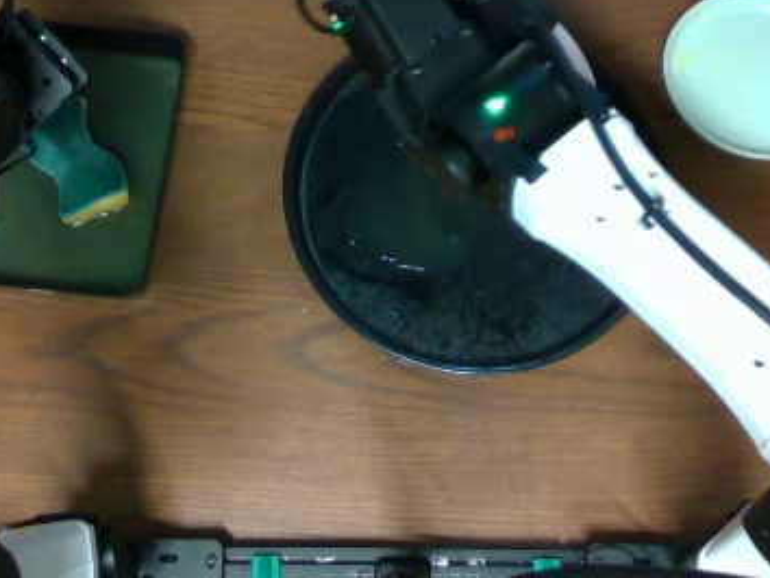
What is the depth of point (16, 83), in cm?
67.5
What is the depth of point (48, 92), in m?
0.707
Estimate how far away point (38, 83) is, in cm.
70.5
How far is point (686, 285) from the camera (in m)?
0.450
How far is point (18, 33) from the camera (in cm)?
69.5
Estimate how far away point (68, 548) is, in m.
0.646
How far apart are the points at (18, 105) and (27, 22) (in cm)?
8.7
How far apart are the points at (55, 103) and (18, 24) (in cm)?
6.0
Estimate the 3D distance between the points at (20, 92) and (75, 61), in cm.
6.0
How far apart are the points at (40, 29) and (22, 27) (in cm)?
2.8
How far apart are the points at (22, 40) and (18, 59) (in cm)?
1.4
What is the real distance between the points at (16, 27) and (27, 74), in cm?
3.4
